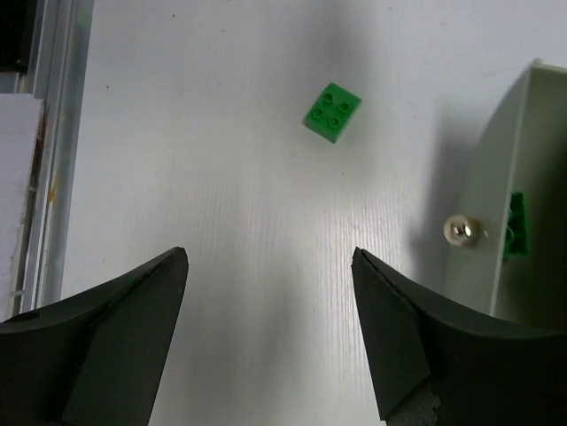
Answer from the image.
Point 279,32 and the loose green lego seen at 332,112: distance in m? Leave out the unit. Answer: 0.104
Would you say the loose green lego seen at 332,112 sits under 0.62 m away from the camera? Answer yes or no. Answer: yes
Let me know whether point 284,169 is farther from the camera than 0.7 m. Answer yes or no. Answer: no
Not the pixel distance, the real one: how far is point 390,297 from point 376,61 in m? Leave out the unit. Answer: 0.286
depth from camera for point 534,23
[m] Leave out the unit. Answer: 0.320
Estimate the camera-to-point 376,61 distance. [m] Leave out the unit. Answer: 0.321
